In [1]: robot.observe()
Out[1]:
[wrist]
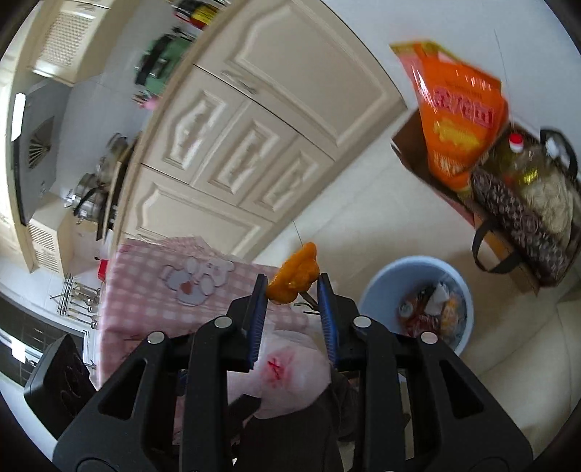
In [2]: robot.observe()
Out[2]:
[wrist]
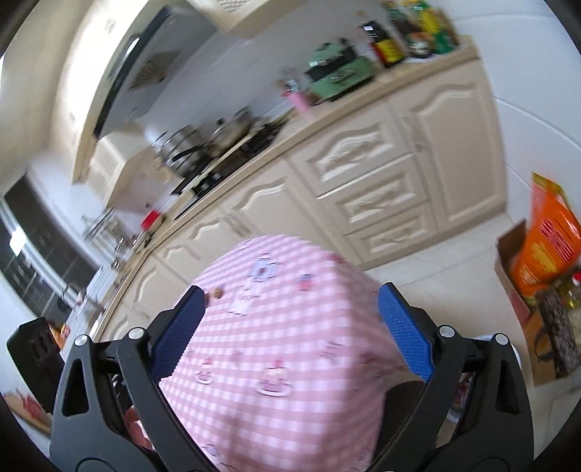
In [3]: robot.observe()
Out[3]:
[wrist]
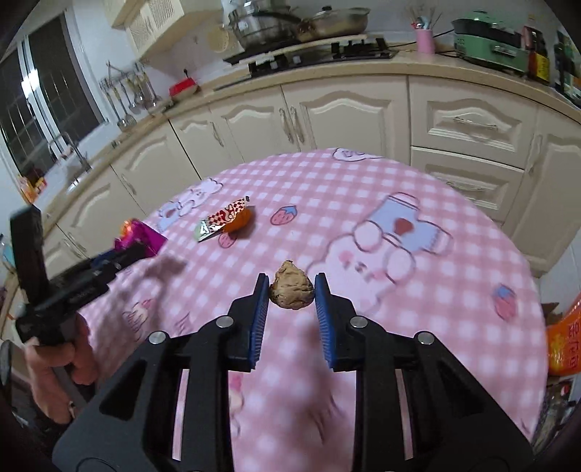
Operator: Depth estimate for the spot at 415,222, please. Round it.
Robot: Approx. 7 inches
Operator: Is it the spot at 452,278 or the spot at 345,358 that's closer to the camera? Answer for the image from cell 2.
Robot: The spot at 345,358
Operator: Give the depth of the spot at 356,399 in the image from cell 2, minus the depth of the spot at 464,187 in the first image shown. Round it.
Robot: -12 inches
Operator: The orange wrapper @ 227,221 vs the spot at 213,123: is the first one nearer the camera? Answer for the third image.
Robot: Yep
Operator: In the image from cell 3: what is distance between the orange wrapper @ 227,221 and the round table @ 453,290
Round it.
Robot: Approx. 9 inches
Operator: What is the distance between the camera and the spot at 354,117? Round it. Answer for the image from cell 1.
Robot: Approx. 30 inches
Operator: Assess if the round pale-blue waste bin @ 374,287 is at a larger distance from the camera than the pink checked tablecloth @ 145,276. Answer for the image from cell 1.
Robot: Yep
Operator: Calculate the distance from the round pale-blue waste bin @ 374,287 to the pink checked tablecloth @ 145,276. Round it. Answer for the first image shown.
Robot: Approx. 17 inches
